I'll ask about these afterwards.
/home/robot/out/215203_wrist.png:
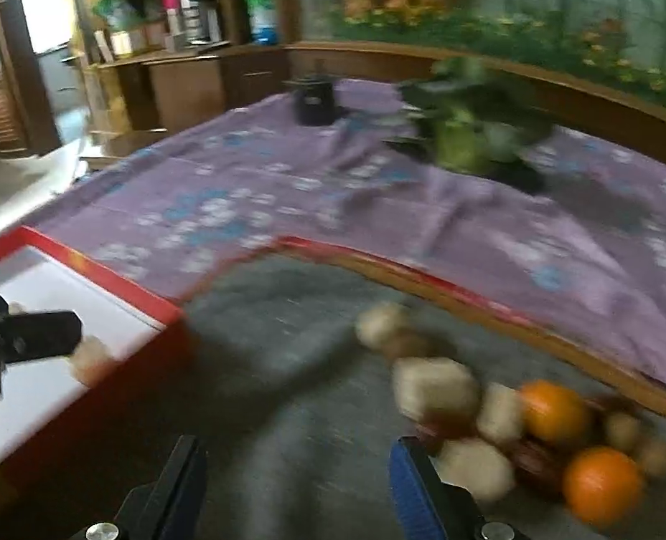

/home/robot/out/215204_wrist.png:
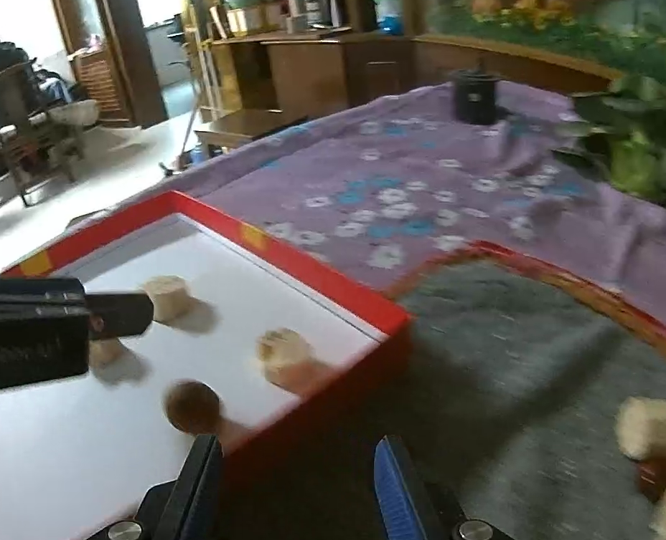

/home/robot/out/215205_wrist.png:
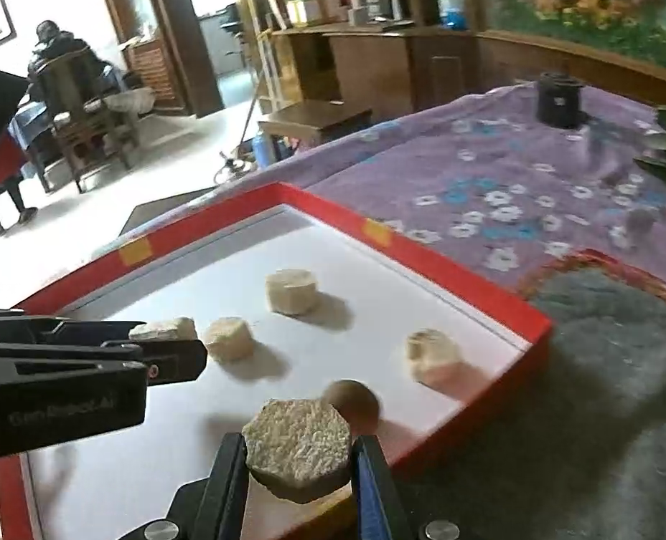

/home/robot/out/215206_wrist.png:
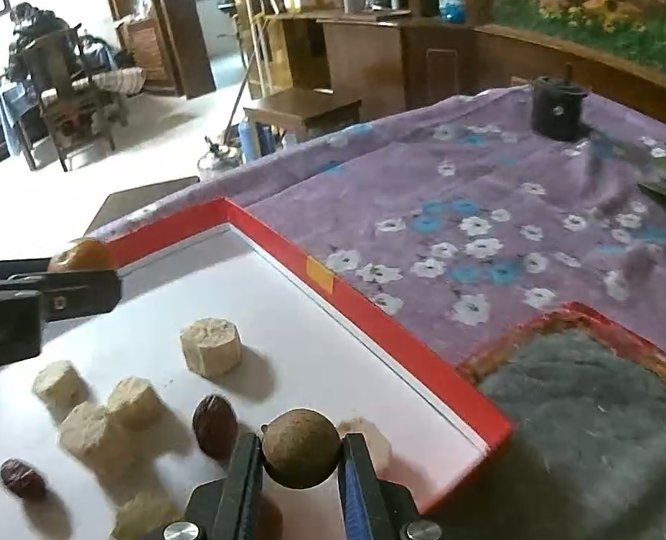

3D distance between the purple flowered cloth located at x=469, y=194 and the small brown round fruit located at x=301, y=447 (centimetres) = 29.3
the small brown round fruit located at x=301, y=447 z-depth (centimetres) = 10.3
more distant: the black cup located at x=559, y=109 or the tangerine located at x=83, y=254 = black cup
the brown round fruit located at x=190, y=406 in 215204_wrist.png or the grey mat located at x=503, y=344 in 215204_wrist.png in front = brown round fruit
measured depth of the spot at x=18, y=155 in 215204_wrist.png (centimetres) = 246.8
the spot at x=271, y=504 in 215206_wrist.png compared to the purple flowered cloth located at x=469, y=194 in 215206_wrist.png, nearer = spot at x=271, y=504 in 215206_wrist.png
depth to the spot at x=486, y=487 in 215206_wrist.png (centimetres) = 15.8
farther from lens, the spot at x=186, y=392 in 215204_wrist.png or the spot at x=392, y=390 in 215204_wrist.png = spot at x=392, y=390 in 215204_wrist.png
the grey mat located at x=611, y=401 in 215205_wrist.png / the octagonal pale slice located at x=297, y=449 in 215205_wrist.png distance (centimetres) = 16.9
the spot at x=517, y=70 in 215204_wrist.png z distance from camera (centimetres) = 116.7
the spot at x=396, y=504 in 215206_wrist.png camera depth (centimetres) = 8.2
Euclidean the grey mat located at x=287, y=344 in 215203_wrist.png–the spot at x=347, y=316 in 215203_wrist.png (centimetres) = 3.7
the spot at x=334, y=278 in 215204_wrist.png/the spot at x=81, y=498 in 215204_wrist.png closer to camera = spot at x=81, y=498 in 215204_wrist.png
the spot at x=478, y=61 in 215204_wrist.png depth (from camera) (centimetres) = 124.5
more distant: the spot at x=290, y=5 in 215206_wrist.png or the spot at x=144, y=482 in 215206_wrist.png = spot at x=290, y=5 in 215206_wrist.png
